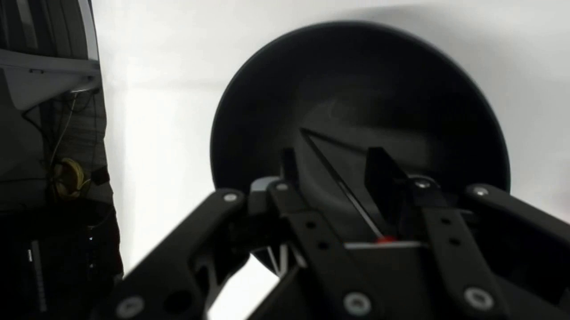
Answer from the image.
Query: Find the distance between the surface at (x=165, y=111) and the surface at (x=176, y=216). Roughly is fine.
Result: approximately 12 cm
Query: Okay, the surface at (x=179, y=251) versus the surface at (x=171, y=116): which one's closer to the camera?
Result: the surface at (x=179, y=251)
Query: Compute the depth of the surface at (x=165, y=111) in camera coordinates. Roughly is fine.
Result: approximately 35 cm
